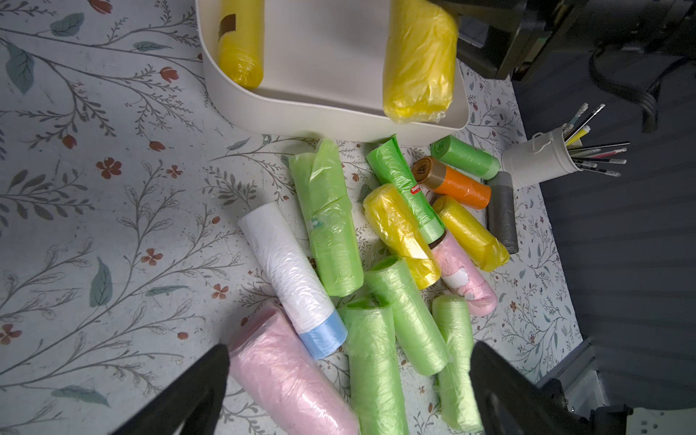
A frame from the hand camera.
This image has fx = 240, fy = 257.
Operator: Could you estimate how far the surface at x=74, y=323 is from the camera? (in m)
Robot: About 0.180 meters
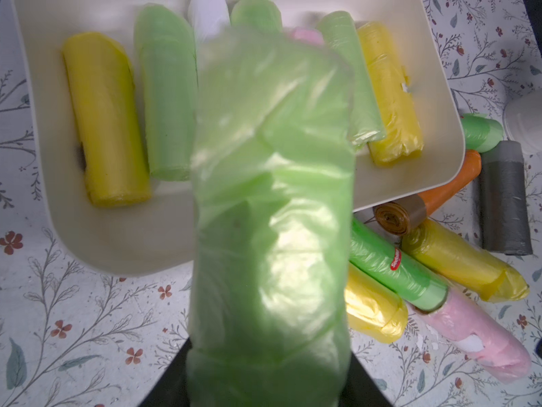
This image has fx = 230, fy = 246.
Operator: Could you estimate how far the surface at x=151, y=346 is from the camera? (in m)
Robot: About 0.202 meters
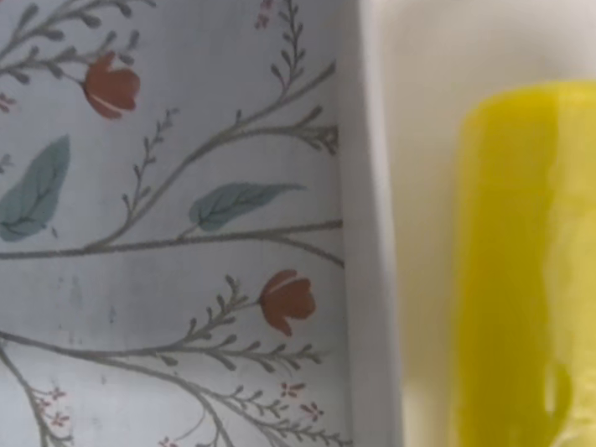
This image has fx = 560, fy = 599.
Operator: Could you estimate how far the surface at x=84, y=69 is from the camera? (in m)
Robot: About 0.160 meters
